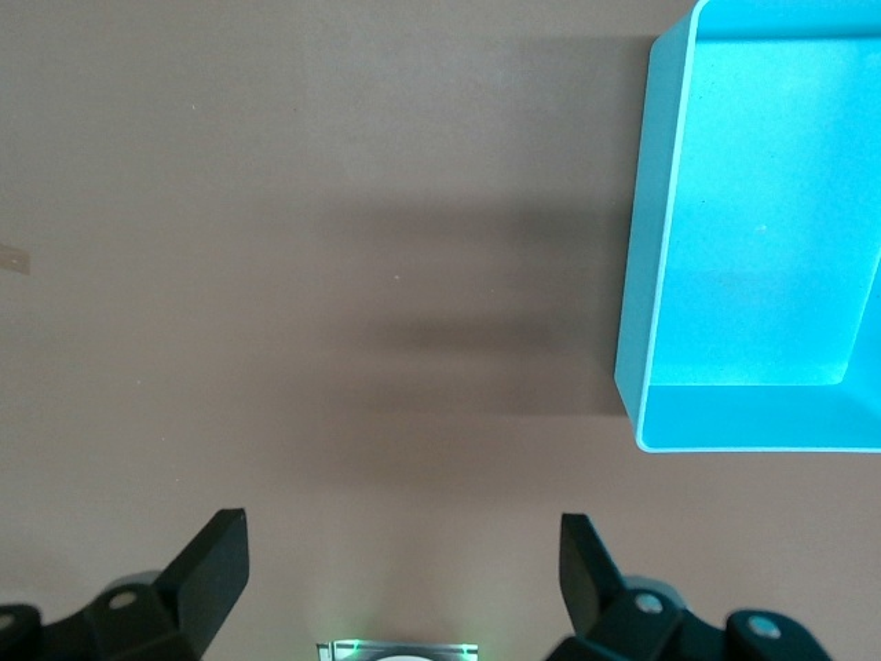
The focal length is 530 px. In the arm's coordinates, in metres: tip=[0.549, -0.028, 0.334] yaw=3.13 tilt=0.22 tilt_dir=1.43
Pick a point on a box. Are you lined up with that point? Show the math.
Box: at (757, 248)
Going straight down, the gripper lands at: (438, 277)
Error right in the image ≈ 0.282 m
Error up in the image ≈ 0.025 m
Image right, in the arm's axes = (cos(yaw), sin(yaw)) = (cos(3.13), sin(3.13)) = (-1.000, 0.012)
Image up, in the arm's axes = (-sin(yaw), cos(yaw)) = (-0.012, -1.000)
Move = error right × image right + error up × image up = 0.282 × (-1.000, 0.012) + 0.025 × (-0.012, -1.000) = (-0.282, -0.022) m
Target = tip + move = (0.549, -0.028) + (-0.282, -0.022) = (0.267, -0.050) m
Length of the move = √((-0.282)² + (-0.022)²) = 0.283 m
Lined up (within 0.02 m)? 0.283 ≥ 0.02, so no
